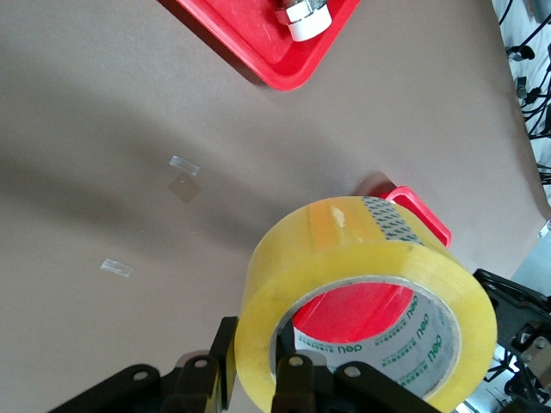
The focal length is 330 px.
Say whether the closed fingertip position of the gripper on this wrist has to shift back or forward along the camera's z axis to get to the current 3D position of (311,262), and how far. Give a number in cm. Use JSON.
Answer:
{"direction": "back", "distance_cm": 4.3}

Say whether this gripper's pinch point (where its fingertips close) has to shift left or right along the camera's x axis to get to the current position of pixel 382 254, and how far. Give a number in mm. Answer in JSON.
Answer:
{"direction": "right", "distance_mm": 48}

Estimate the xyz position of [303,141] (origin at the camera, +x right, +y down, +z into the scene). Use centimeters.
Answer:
(3.1, -8.5, 41.4)

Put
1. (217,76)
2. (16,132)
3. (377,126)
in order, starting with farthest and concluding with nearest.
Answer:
(377,126) → (217,76) → (16,132)

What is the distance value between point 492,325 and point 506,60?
0.597 metres

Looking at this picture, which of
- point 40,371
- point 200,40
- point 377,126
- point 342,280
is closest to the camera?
point 342,280

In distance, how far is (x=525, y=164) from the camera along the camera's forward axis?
75.0 cm

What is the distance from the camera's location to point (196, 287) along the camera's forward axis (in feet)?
1.396

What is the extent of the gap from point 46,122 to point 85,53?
6.5 cm

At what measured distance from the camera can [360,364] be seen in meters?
0.111

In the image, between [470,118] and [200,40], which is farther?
[470,118]

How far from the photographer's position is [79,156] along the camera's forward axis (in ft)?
0.971

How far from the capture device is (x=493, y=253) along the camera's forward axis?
0.875 meters

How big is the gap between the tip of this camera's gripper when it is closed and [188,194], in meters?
0.233

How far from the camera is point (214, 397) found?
0.363 feet

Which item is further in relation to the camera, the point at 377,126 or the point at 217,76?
the point at 377,126

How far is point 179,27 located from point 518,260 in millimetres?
1119

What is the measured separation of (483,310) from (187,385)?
0.364 ft

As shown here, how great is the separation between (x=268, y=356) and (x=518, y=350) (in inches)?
12.65

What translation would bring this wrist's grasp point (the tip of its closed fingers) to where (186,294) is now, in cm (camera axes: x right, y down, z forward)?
(-10.6, 4.5, 25.8)

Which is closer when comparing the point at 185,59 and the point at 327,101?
the point at 185,59

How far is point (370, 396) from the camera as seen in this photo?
0.317 feet

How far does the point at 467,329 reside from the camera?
5.13 inches

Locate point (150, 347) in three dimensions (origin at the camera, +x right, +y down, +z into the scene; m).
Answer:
(-0.165, 0.177, 0.428)

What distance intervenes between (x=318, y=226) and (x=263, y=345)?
5.4 cm

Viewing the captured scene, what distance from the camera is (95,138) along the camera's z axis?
297mm

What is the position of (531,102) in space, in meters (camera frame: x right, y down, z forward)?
(0.491, -0.208, 0.641)
